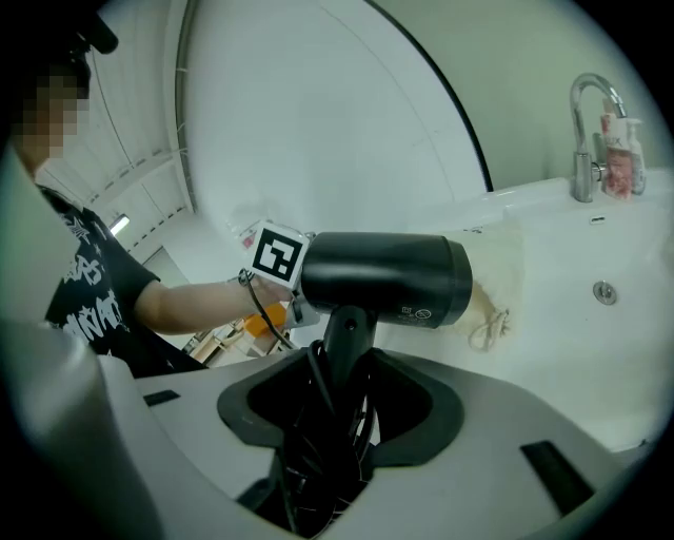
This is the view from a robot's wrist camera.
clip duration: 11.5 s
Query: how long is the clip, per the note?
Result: 11.5 s
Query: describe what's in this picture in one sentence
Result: A fisheye view shows a black cylindrical device like a hair dryer with a square marker tag behind it, next to a white sink with a tap and bottles, while a person in a printed T-shirt stands on the left.
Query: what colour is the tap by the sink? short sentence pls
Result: The tap is shiny silver.
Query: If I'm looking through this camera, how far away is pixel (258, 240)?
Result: 0.175 m.
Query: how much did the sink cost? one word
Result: Unknown
